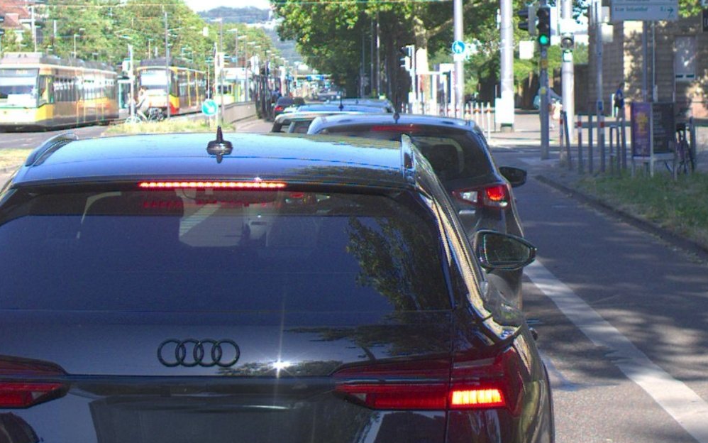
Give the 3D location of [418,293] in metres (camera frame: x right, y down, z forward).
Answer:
(0.16, 0.18, 6.04)

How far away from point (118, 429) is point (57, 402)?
0.54 feet

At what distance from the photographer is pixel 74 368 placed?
19.5 ft

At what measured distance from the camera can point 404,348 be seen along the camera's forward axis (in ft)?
19.6

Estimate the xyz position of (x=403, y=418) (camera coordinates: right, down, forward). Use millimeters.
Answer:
(122, 484, 6039)

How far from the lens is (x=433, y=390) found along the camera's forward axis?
600cm

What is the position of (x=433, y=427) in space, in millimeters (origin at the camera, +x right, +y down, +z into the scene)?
(194, 501, 5995)

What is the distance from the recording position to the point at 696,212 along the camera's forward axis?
29.0m

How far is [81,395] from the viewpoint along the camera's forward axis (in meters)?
5.98

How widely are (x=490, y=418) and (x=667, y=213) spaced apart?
23.6 m

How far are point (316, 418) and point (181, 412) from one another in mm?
331

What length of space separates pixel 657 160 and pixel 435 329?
3126 cm

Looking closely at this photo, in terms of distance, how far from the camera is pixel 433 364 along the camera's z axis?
5966 millimetres

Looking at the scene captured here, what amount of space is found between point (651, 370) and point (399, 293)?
8.61 metres

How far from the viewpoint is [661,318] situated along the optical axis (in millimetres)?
17752

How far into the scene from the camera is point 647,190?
110 feet

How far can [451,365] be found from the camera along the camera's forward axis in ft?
19.6

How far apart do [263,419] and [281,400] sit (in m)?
0.19
